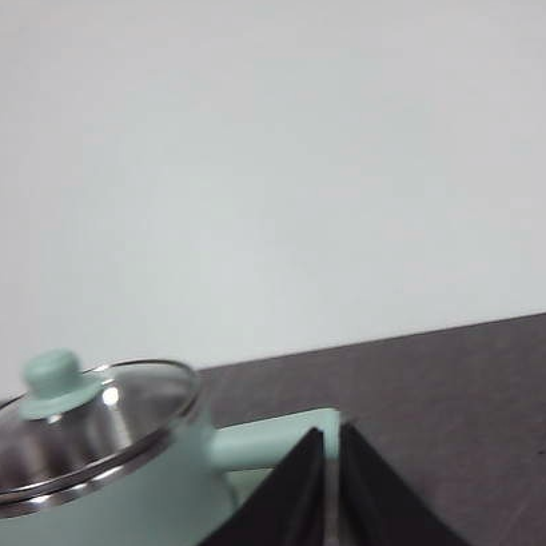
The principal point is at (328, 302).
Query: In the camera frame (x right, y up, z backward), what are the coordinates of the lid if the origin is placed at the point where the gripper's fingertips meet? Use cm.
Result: (-13.9, -3.9, -21.3)
